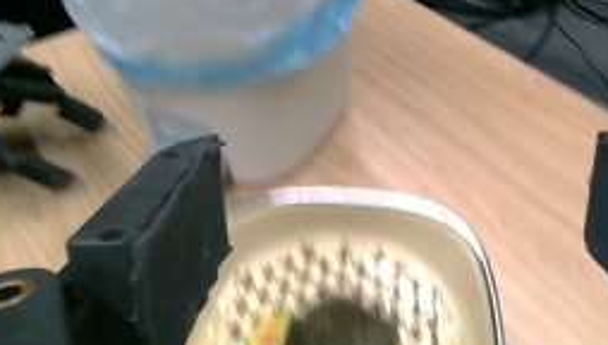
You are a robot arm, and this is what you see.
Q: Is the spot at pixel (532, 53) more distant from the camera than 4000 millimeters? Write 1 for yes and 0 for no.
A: 0
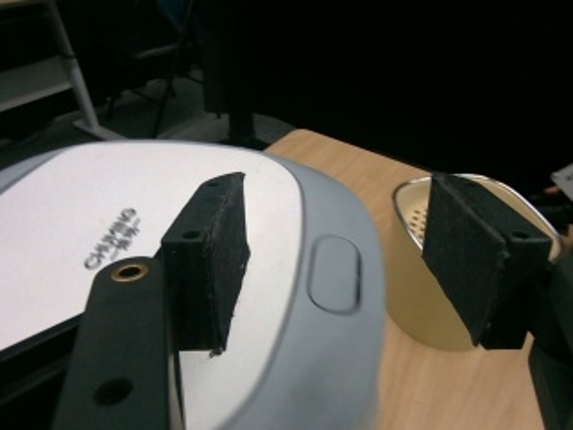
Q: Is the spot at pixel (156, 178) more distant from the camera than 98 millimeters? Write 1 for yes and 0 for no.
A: 1
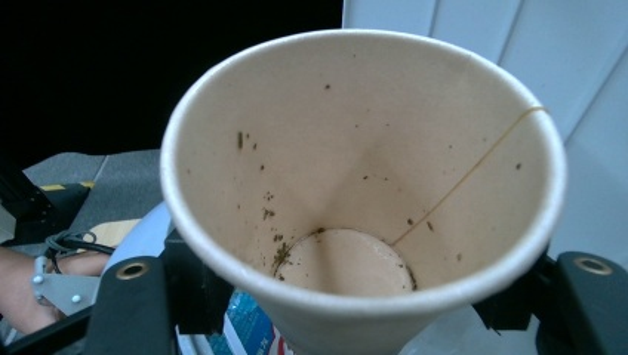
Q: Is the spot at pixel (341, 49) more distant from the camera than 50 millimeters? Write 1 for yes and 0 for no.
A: 1
